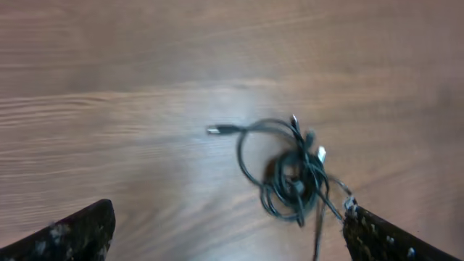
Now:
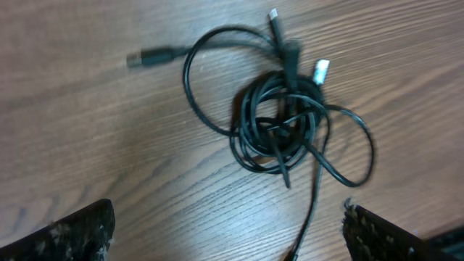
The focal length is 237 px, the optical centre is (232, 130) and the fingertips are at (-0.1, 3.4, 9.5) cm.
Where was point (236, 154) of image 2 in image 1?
[263, 202]
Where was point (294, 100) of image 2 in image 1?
[307, 167]
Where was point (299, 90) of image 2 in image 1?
[309, 162]
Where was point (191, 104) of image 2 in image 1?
[240, 162]
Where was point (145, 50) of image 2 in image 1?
[218, 125]
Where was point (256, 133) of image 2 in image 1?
[282, 183]
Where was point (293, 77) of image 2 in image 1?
[307, 153]
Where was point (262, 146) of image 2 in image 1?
[285, 195]
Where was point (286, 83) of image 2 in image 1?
[302, 156]
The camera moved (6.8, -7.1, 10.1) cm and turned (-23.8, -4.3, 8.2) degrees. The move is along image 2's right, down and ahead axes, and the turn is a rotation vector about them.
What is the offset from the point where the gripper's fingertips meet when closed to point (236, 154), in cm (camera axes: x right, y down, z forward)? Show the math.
In image 1: (263, 202)
Lens distortion: small
Without the rotation = (263, 202) rotated by (23.8, 4.3, -8.2) degrees = (283, 96)
Shift in y = 96 - 154 = -58 px
Pixels from centre = 96 - 130 = -34 px
Depth = (focal length * move down - pixels from centre * move ahead) / shift = (237 * (-7.1) - (-34) * 10.1) / (-58) = (-1682.7 - (-343.4)) / (-58) = -1339.3 / (-58) = 23.1 cm
Right of the camera = (x - centre x) * depth / focal length = (236 - 232) * 23.1 / 237 = 0.4 cm
Down from the camera = (y - centre y) * depth / focal length = (154 - 130) * 23.1 / 237 = 2.3 cm
Offset = (right, down, depth) - fingertips = (0.4, 2.3, 23.1) - (-0.1, 3.4, 9.5) = (0.5, -1.1, 13.6) cm
Would the fingertips close on that exact spot? no
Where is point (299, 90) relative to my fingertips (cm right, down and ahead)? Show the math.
In image 1: (309, 162)
Lens distortion: small
Without the rotation = (309, 162) rotated by (23.8, 4.3, -8.2) degrees = (330, 47)
Shift in y = 47 - 90 = -43 px
Pixels from centre = 47 - 130 = -83 px
Depth = (focal length * move down - pixels from centre * move ahead) / shift = (237 * (-7.1) - (-83) * 10.1) / (-43) = (-1682.7 - (-838.3)) / (-43) = -844.4 / (-43) = 19.6 cm
Right of the camera = (x - centre x) * depth / focal length = (299 - 232) * 19.6 / 237 = 5.5 cm
Down from the camera = (y - centre y) * depth / focal length = (90 - 130) * 19.6 / 237 = -3.3 cm
Offset = (right, down, depth) - fingertips = (5.5, -3.3, 19.6) - (-0.1, 3.4, 9.5) = (5.6, -6.7, 10.1) cm
Would the fingertips close on that exact spot? no
